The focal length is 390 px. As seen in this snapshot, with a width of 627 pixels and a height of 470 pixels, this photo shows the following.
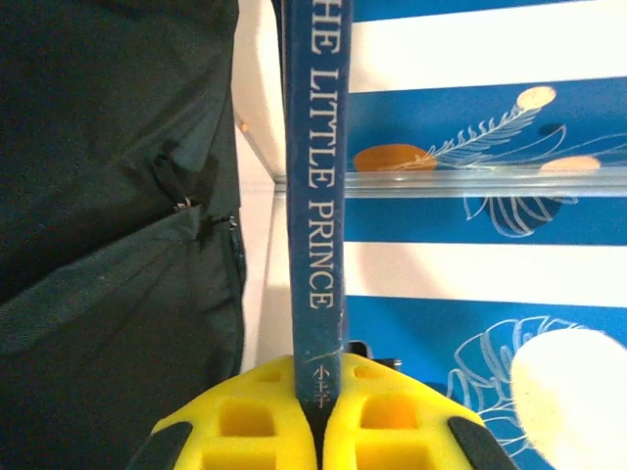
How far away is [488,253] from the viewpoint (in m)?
0.741

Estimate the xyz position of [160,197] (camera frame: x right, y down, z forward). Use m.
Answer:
(-0.116, -0.027, 0.288)

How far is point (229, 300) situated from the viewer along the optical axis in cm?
41.8

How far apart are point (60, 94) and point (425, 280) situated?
0.677 m

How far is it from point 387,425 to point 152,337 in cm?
29.2

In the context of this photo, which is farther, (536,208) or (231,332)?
(536,208)

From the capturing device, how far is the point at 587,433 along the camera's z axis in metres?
0.623

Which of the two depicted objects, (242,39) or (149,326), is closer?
(149,326)

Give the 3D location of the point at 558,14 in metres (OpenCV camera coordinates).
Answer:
(0.267, -0.239, 0.416)

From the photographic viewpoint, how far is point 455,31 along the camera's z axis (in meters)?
0.449

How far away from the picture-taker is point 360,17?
1.447 feet

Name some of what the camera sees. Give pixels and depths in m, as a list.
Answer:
- blue book (313, 196): 0.059 m
- black backpack (108, 196): 0.235 m

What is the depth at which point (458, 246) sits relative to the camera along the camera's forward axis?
0.757m

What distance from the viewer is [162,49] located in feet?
0.804

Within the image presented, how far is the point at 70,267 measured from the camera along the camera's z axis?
20.9cm

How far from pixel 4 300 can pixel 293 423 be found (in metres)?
0.179

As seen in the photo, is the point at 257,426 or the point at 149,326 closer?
the point at 257,426

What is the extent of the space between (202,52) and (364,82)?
12.59 inches
